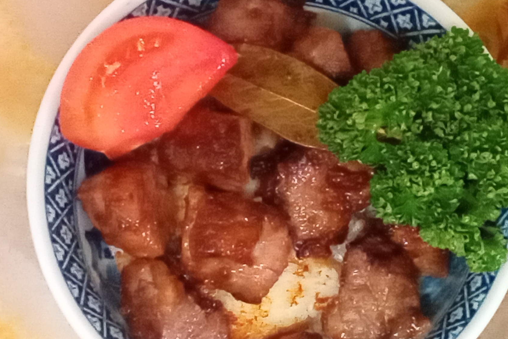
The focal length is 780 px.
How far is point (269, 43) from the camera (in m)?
0.248
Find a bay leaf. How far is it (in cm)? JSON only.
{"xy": [275, 93], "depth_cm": 24.0}
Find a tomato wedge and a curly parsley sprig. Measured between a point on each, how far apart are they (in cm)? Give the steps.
Tomato wedge: at (139, 82), depth ≈ 22.9 cm
Curly parsley sprig: at (440, 142), depth ≈ 21.3 cm
Gap across the image ≈ 8.7 cm
Depth gap = 22.9 - 21.3 = 1.6 cm
Total distance = sqrt(gap across the image^2 + depth gap^2) = sqrt(8.7^2 + 1.6^2) = 8.8 cm
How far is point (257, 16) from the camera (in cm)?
24.0
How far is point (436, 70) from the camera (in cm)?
21.3
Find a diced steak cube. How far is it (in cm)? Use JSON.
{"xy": [234, 244], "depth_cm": 24.4}
